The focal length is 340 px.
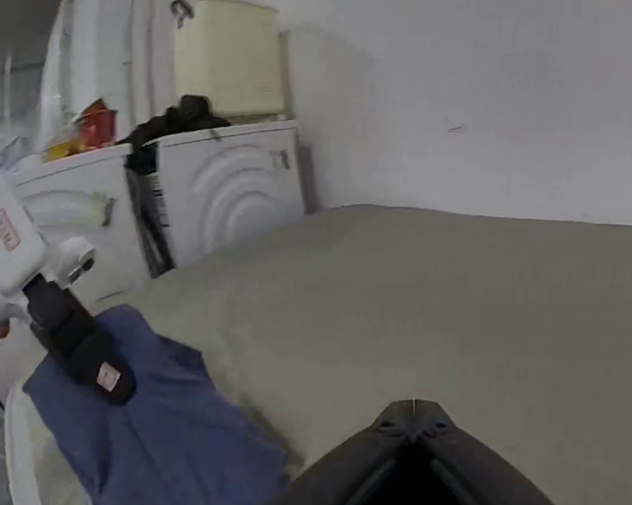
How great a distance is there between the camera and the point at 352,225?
3.250ft

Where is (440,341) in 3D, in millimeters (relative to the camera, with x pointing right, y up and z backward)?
(141, -105, -371)

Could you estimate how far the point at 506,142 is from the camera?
2.819 ft

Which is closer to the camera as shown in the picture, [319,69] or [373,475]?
[373,475]

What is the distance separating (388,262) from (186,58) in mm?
1057

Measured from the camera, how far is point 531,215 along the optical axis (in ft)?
2.86

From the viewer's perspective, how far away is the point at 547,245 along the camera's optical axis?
1.965ft

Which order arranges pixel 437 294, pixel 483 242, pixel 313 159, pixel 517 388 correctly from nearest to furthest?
pixel 517 388
pixel 437 294
pixel 483 242
pixel 313 159

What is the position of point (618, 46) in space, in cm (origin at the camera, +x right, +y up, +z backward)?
(74.7, 57.2, -54.1)

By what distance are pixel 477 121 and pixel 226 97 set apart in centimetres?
83.9

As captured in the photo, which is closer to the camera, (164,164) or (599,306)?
(599,306)

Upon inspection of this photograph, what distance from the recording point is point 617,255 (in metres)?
0.48

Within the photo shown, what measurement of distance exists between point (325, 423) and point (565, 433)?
208mm

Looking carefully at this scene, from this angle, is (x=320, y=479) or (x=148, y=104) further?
(x=148, y=104)

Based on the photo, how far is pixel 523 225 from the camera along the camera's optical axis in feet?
2.51

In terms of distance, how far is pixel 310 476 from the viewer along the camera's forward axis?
7.0 cm

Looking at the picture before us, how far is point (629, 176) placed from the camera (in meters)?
0.63

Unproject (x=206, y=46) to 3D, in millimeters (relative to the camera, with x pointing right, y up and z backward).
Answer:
(-417, 680, -1024)

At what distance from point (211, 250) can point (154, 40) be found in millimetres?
1345

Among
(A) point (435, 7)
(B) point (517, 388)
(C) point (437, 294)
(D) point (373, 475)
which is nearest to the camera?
(D) point (373, 475)

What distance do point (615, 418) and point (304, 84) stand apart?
143.1 centimetres

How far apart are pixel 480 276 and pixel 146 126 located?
106.7 cm

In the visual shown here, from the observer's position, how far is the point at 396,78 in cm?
104.2
